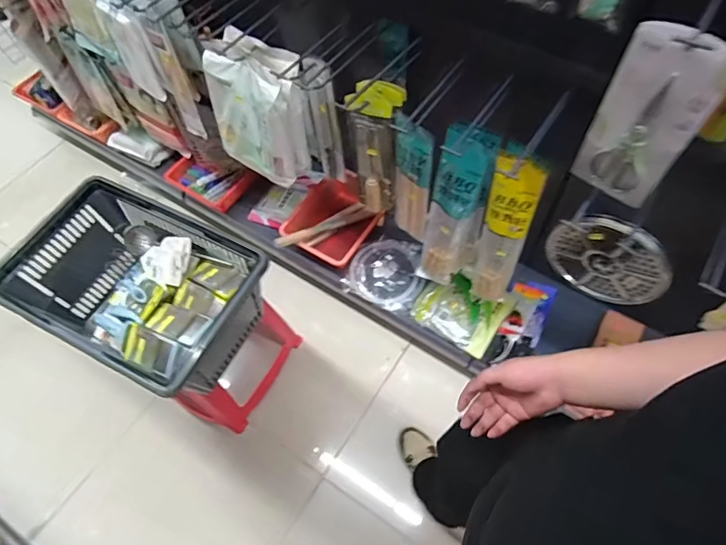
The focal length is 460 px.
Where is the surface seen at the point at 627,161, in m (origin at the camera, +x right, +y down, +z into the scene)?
(0.387, -0.163, 0.657)

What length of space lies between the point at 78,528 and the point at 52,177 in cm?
146.0

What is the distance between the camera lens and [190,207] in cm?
185.8

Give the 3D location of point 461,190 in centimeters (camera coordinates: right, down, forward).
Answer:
(20.6, -17.0, 94.9)

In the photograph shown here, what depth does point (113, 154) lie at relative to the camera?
194.0cm

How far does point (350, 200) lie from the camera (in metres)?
1.731

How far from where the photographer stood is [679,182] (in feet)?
3.359

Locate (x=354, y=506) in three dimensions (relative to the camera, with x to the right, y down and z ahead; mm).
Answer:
(-25, 707, 1395)

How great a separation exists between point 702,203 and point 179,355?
3.943 ft

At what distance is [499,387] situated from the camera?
62.1cm

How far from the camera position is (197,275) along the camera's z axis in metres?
1.022

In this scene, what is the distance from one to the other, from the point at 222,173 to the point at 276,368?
0.745m

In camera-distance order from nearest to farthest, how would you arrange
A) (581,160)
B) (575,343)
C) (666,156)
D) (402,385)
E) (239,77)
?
(666,156), (581,160), (239,77), (575,343), (402,385)

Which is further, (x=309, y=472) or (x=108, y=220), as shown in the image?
(x=309, y=472)

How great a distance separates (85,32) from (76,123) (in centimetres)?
69.4

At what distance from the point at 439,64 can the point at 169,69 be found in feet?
2.352

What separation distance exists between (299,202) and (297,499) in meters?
0.977

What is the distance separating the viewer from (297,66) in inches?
40.27

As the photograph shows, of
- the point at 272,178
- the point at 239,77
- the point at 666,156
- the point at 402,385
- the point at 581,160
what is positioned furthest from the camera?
the point at 402,385

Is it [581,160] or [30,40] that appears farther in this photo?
[30,40]

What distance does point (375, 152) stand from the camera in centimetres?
99.9

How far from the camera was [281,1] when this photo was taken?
131.1 cm

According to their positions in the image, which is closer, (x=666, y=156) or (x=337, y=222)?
(x=666, y=156)
